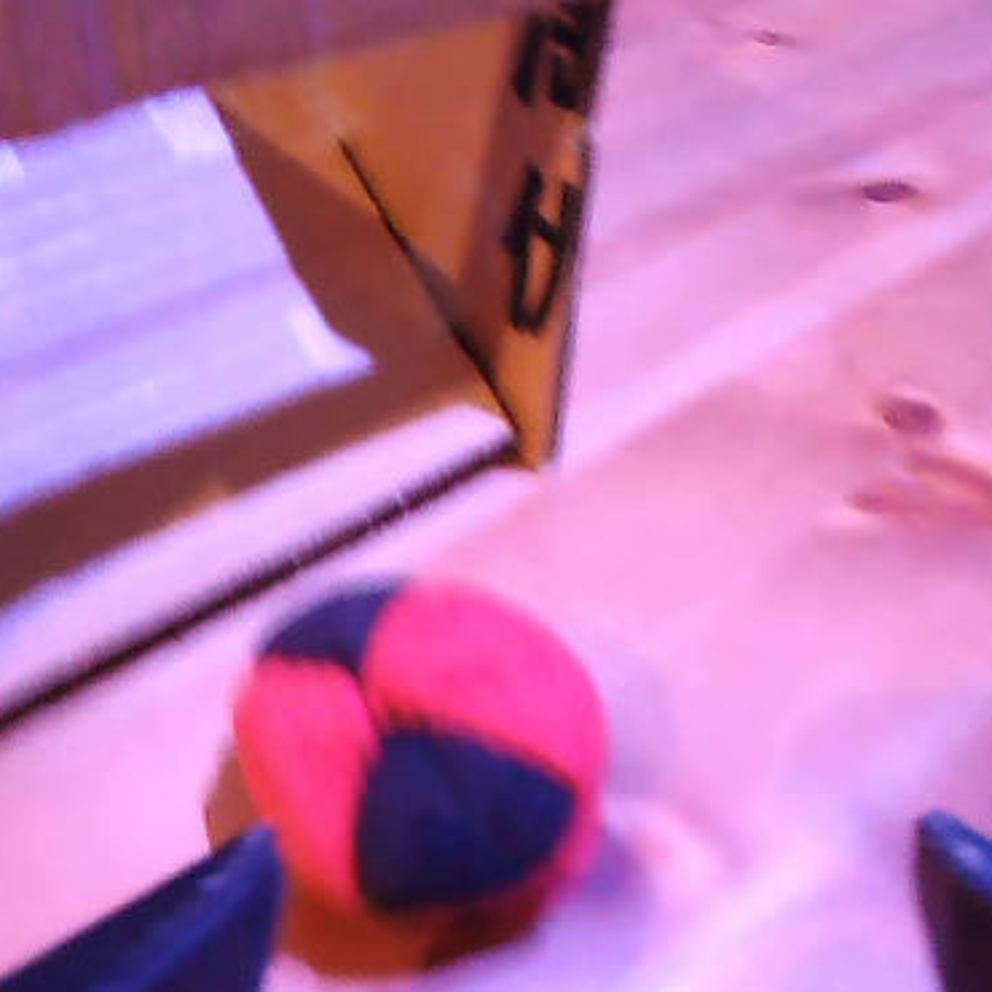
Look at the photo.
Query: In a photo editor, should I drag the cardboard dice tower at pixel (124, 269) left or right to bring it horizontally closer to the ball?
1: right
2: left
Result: 1
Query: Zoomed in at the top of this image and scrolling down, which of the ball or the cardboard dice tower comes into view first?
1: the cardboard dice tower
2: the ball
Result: 1
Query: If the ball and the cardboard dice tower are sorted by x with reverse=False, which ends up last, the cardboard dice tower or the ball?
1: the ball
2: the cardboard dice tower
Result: 1
